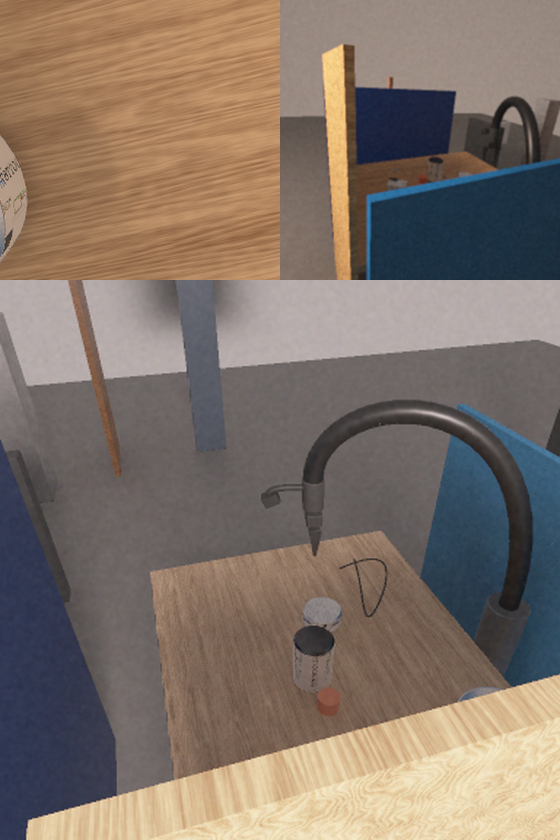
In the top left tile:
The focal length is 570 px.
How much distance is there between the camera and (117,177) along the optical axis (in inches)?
9.70

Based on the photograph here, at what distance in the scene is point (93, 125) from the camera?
0.240m

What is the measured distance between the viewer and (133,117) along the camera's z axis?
9.32 inches

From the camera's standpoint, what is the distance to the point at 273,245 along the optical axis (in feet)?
0.809

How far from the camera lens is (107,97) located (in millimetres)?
235
